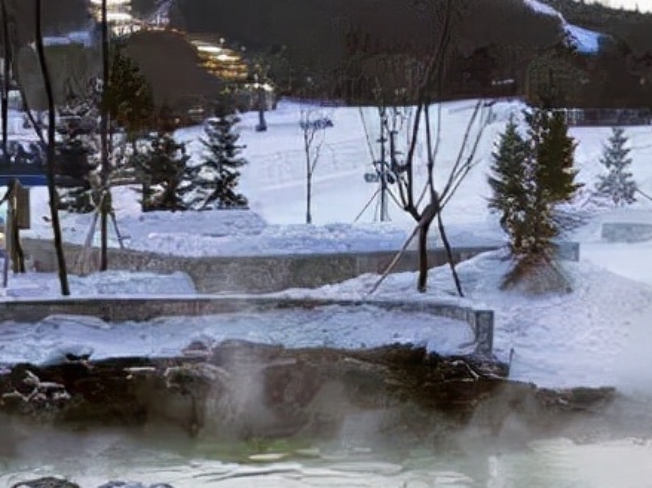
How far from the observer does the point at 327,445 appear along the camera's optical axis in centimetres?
665

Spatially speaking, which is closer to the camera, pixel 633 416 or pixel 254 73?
pixel 633 416

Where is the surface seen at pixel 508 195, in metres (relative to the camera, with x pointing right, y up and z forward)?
(2.34, 0.62, 13.46)

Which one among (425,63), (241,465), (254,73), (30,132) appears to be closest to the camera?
(241,465)

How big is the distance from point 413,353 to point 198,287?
5.65 m

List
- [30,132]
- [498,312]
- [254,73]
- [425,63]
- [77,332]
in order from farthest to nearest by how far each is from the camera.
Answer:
[254,73] → [30,132] → [425,63] → [498,312] → [77,332]

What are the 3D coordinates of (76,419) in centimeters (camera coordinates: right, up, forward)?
(-171, -120, 703)

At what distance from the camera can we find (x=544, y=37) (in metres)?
19.0

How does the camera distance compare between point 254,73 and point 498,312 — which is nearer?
point 498,312

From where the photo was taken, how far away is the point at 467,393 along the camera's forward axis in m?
7.57

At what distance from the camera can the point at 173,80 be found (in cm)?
2371

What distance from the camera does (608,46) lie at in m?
23.1

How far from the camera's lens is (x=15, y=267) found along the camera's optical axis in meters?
13.4

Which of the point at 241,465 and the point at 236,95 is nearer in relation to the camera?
the point at 241,465

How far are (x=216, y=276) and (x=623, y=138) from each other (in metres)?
12.2

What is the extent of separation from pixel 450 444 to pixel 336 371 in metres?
1.32

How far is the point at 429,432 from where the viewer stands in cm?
698

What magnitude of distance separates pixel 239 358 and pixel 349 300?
1503 mm

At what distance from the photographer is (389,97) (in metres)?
16.7

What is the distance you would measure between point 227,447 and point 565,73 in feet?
49.5

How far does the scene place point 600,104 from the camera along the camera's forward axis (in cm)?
2751

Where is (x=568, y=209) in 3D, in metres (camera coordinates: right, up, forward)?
(4.25, 0.59, 18.38)

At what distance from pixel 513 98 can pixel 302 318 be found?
1320 centimetres
